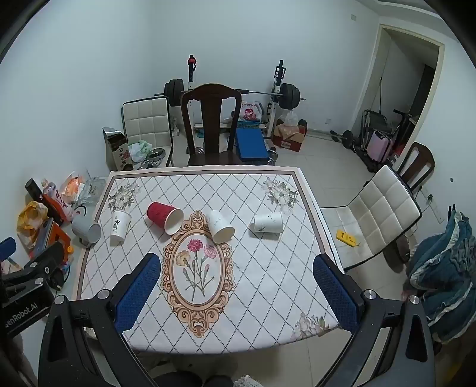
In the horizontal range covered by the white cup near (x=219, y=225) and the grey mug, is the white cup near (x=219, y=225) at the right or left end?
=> right
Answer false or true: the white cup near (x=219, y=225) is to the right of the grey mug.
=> true
